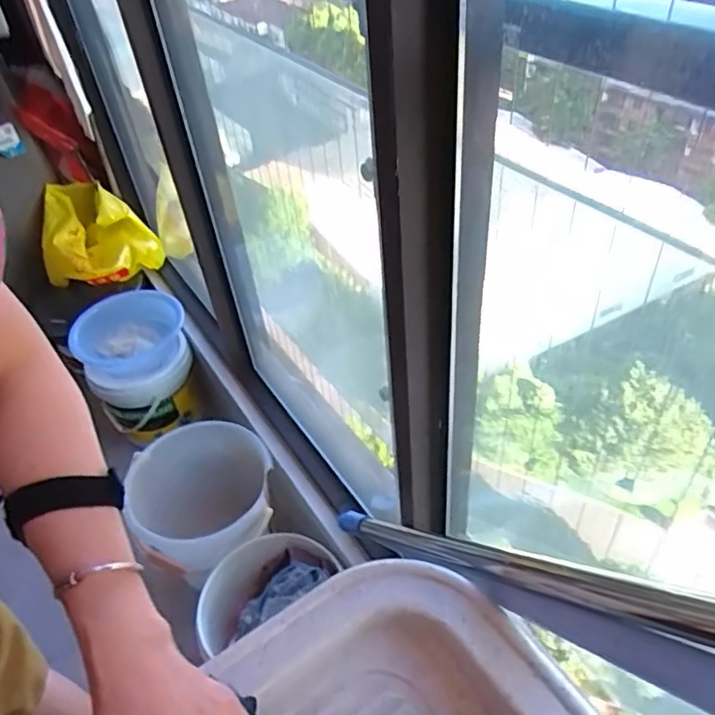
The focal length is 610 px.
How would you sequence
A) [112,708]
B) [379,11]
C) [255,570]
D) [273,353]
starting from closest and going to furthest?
[112,708] < [379,11] < [255,570] < [273,353]

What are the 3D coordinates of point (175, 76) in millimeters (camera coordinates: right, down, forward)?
(-293, -452, 986)

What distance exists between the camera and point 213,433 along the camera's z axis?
130.6 cm

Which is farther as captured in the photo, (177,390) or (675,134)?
(177,390)

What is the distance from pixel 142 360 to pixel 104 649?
4.061 feet

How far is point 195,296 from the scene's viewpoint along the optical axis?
5.556 ft

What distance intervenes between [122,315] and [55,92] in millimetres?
676

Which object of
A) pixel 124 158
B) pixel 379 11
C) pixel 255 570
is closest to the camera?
pixel 379 11

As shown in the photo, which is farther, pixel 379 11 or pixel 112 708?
pixel 379 11

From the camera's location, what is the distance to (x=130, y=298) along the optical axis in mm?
1612

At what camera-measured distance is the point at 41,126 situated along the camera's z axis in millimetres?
1613

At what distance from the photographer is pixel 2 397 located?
41.3 centimetres

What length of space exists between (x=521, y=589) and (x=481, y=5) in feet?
1.339

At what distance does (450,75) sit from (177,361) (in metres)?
1.237

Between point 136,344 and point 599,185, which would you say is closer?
point 599,185

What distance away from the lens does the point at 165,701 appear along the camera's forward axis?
0.370 metres

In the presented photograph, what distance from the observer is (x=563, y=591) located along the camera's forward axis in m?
0.401

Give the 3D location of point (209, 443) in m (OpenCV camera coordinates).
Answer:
(-0.316, 0.184, 1.311)

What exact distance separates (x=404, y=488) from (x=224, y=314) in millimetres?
720

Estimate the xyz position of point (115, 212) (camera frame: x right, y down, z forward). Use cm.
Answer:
(-66.1, -39.6, 167.4)

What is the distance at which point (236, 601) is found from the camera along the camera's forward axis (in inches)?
43.81

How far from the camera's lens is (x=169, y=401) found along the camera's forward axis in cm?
153.9

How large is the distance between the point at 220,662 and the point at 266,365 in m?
0.949
